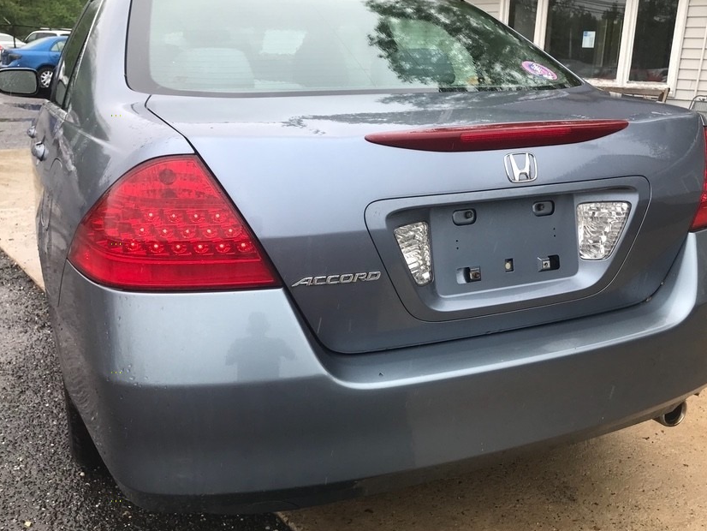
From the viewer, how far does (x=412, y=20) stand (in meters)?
2.49

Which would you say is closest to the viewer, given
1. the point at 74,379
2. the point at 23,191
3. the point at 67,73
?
the point at 74,379

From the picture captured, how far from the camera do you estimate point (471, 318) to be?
1.62 m

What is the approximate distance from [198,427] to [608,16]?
9186 mm

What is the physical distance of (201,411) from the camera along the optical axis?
56.4 inches

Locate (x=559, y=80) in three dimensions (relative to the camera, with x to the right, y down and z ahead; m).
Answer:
(0.71, -0.64, 2.41)

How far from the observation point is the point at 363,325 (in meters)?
1.53

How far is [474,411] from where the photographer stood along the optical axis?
158 centimetres

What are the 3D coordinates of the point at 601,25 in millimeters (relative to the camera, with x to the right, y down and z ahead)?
(3279, -3175, 9226)

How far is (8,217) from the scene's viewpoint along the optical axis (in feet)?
19.2

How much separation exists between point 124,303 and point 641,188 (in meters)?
1.25

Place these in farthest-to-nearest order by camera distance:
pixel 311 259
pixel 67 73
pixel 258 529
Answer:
1. pixel 67 73
2. pixel 258 529
3. pixel 311 259

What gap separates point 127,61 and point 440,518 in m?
1.65

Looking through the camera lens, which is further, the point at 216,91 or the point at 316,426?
the point at 216,91

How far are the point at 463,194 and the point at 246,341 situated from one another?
0.57m

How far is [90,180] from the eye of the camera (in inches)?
63.8

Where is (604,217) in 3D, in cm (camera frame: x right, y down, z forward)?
(62, -12, 172)

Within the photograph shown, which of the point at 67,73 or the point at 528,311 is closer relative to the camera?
the point at 528,311

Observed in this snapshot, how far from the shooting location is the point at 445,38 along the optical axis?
8.11 feet

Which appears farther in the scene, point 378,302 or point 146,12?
point 146,12

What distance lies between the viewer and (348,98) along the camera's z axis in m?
1.86

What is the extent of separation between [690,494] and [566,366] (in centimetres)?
104

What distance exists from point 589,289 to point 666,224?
0.92ft
